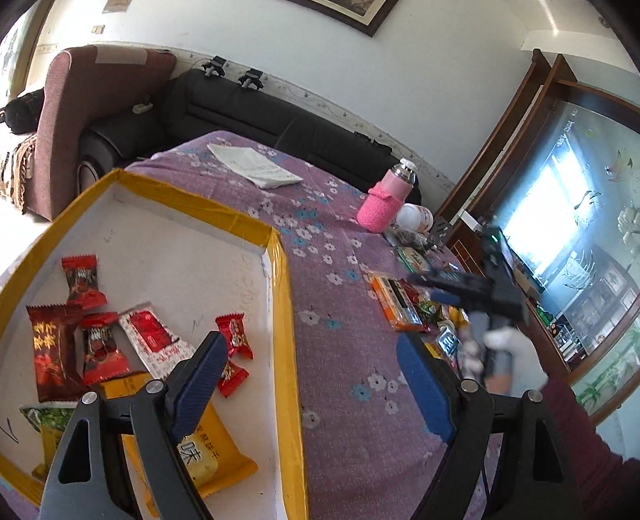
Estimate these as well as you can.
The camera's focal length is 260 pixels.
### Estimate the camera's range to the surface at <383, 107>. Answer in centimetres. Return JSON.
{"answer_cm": 150.3}

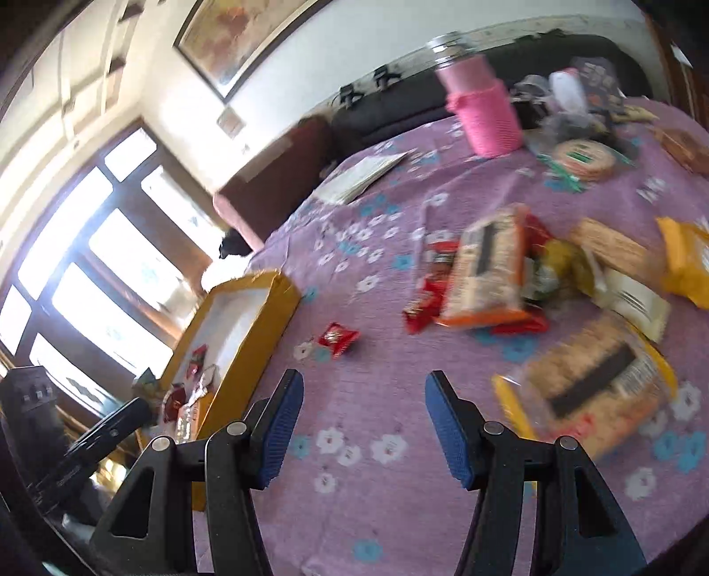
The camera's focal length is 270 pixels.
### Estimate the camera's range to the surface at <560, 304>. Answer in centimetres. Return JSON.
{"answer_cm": 14.9}

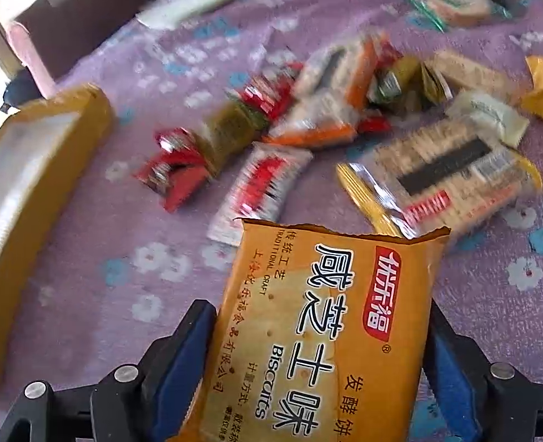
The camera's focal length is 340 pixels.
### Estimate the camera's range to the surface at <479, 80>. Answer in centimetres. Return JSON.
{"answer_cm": 20.1}

